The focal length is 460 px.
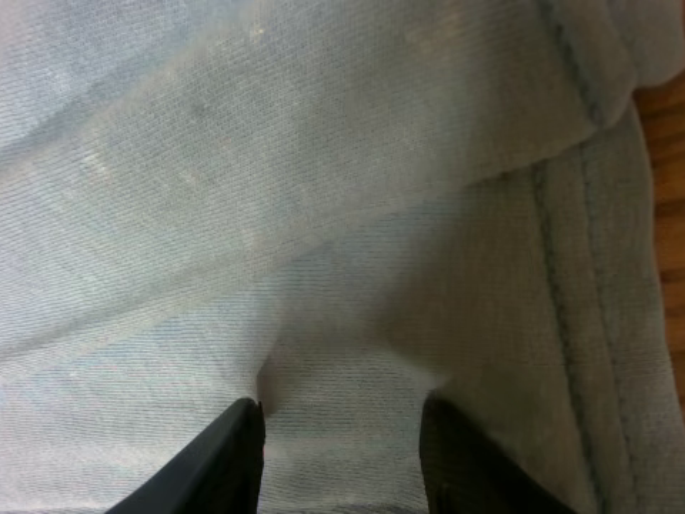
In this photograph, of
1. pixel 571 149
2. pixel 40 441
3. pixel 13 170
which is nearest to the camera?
pixel 571 149

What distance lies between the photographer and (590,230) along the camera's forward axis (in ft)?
0.254

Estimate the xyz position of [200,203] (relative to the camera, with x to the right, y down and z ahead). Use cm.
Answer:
(-2.8, -1.0, 9.1)

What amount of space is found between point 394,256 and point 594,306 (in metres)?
0.036

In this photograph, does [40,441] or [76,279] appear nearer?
[76,279]

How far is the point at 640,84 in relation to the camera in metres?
0.069

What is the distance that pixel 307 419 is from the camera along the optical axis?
0.104 metres

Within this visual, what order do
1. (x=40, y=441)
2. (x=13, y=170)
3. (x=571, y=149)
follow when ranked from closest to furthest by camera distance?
(x=571, y=149), (x=13, y=170), (x=40, y=441)

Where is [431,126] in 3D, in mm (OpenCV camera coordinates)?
(15, -22, 77)

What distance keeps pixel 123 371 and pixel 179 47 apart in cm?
7.5

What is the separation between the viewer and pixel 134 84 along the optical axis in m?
0.085

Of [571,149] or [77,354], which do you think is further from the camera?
[77,354]

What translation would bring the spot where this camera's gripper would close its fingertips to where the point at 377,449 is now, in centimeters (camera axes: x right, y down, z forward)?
(0.8, 0.8, 0.8)

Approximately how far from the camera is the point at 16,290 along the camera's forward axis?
4.28 inches

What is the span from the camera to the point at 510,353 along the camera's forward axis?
8.7cm

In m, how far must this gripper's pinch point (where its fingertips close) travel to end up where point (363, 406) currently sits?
0.007

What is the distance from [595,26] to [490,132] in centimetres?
2.0

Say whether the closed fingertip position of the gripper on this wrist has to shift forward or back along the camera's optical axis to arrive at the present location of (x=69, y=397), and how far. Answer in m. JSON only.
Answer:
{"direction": "forward", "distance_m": 0.023}

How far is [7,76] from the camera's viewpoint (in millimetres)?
90

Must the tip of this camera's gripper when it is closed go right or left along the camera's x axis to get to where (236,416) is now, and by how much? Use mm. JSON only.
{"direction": "left", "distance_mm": 18}

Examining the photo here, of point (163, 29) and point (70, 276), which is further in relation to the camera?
point (70, 276)

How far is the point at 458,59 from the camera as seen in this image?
7.3 cm

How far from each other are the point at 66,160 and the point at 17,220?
0.068ft

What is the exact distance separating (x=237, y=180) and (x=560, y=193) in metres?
0.057

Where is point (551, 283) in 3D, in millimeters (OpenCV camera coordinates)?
(37, 5, 81)

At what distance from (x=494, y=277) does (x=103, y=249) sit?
0.081m

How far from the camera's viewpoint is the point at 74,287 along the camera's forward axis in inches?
4.12
